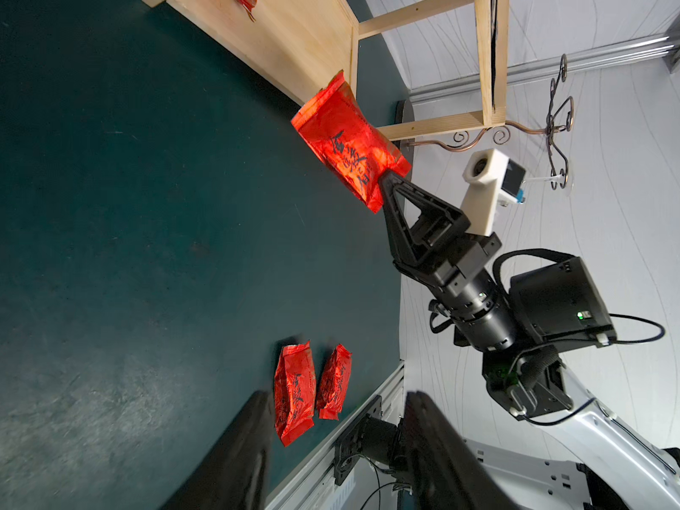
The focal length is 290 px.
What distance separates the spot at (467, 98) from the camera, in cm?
approx. 75.1 centimetres

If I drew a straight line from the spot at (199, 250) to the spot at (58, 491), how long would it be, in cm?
approx. 15.6 centimetres

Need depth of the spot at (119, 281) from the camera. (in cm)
approx. 19.0 centimetres

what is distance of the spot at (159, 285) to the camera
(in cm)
approx. 21.3 centimetres

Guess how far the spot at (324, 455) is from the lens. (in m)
approx. 0.443 metres

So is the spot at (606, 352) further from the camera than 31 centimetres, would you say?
yep

